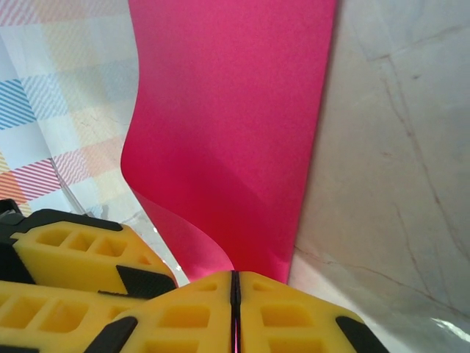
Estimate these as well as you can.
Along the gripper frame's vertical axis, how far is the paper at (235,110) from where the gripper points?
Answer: Up 5.1 cm
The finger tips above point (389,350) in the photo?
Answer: Yes
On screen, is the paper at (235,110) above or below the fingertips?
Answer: Above
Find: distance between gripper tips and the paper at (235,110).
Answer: Approximately 5.6 cm
